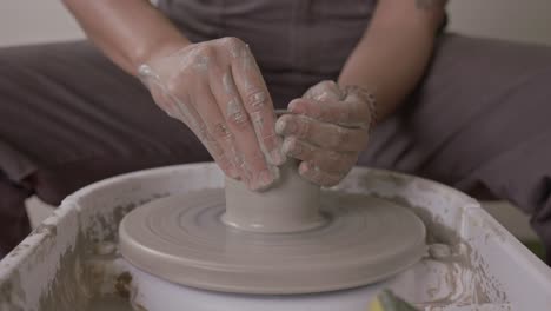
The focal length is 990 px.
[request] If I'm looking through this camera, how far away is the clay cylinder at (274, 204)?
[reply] about 38.6 inches
